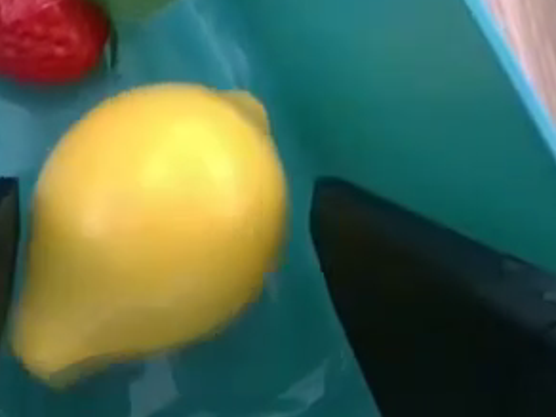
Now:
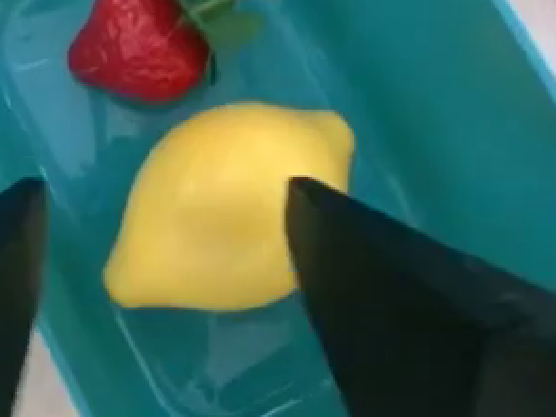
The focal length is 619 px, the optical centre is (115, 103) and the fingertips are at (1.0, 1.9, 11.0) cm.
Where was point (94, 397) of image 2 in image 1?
out of view
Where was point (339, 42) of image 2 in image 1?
[256, 26]
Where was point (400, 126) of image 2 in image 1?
[324, 117]
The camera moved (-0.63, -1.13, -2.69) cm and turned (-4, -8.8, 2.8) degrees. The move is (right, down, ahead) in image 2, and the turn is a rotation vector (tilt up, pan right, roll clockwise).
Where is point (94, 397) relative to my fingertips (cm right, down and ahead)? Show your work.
Same point in image 1: out of view, so can't triangulate
Depth by eye: about 12.5 cm
Right of the camera = (x - centre x) * depth / focal length = (94 - 115) * 12.5 / 619 = -0.4 cm
Down from the camera = (y - centre y) * depth / focal length = (397 - 103) * 12.5 / 619 = 5.9 cm
From the fingertips = (right, down, depth) - fingertips = (-0.4, 5.9, 12.5) - (1.0, 1.9, 11.0) = (-1.4, 4.0, 1.5) cm
If I closed now, would that point be between the fingertips? no
